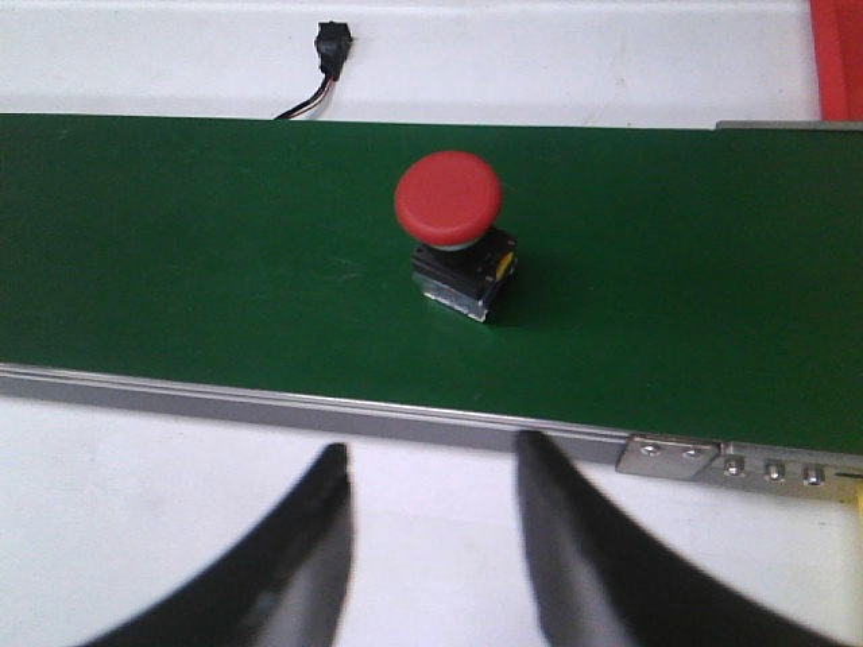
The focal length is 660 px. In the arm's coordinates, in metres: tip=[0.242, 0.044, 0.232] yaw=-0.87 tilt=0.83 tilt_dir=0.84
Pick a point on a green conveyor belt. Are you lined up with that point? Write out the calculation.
Green conveyor belt: at (684, 297)
Spot straight below the gripper: (502, 570)
Offset right in the image ≈ 0.083 m
Offset up in the image ≈ 0.106 m
Image right, in the arm's axes = (cos(yaw), sin(yaw)) = (cos(-0.87), sin(-0.87)) = (0.645, -0.764)
Image up, in the arm's axes = (-sin(yaw), cos(yaw)) = (0.764, 0.645)
Move = offset right × image right + offset up × image up = 0.083 × (0.645, -0.764) + 0.106 × (0.764, 0.645) = (0.135, 0.005) m
New position = tip + move = (0.242, 0.044) + (0.135, 0.005) = (0.377, 0.049) m
Length of the move = √(0.135² + 0.005²) = 0.135 m
Lined up (within 0.02 m)? 0.135 ≥ 0.02, so no
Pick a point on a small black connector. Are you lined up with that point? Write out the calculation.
Small black connector: at (333, 39)
Spot straight below the gripper: (502, 570)
Offset right in the image ≈ -0.095 m
Offset up in the image ≈ 0.338 m
Image right, in the arm's axes = (cos(yaw), sin(yaw)) = (cos(-0.87), sin(-0.87)) = (0.645, -0.764)
Image up, in the arm's axes = (-sin(yaw), cos(yaw)) = (0.764, 0.645)
Move = offset right × image right + offset up × image up = -0.095 × (0.645, -0.764) + 0.338 × (0.764, 0.645) = (0.197, 0.291) m
New position = tip + move = (0.242, 0.044) + (0.197, 0.291) = (0.439, 0.335) m
Length of the move = √(0.197² + 0.291²) = 0.351 m
Lined up (within 0.02 m)? 0.351 ≥ 0.02, so no
